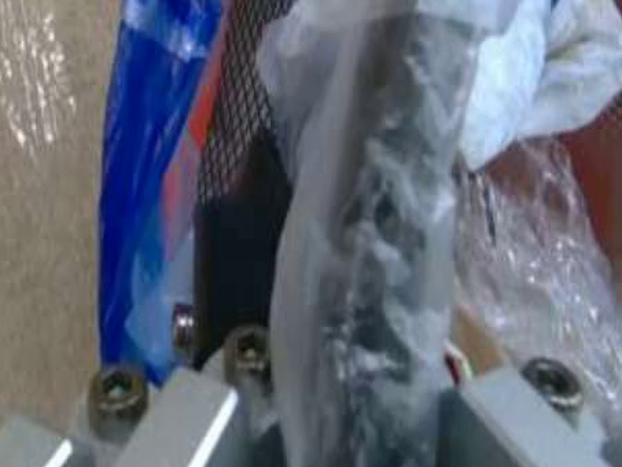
- Which one's nearer, the surface at (194, 427) or the surface at (47, 258)?
- the surface at (194, 427)
- If I'm looking through this camera, how far away is the surface at (595, 203), in inches?
- 9.7 inches
- What is the direct line distance between the surface at (8, 25) and the surface at (47, 258), in inches?
- 4.0 inches
- How far is the surface at (30, 252) from where the picture was taken, in inches?
- 14.0 inches
